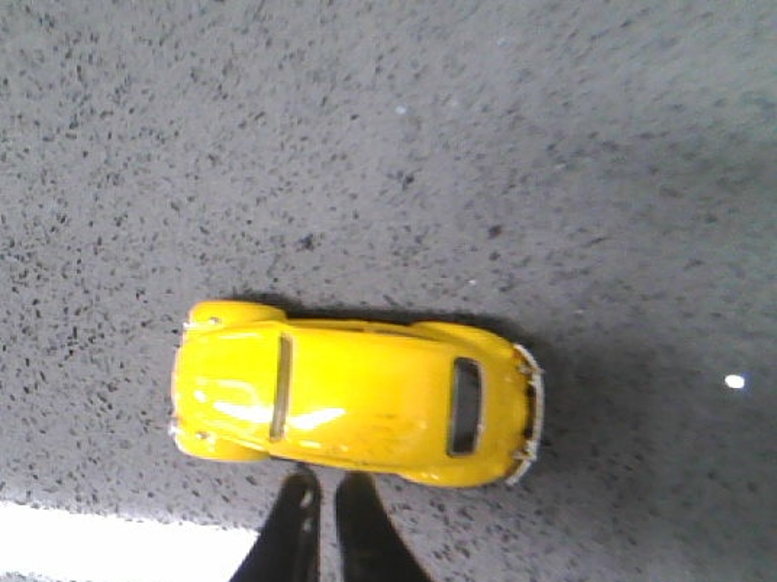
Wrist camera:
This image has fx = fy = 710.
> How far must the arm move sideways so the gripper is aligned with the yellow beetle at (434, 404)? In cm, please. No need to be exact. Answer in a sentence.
I need to move sideways to line up with the yellow beetle at (434, 404), and the move is 3 centimeters to the right.
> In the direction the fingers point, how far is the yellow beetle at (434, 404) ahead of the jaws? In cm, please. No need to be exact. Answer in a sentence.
The forward offset of the yellow beetle at (434, 404) from the gripper's fingertips along the approach axis is 7 centimeters.
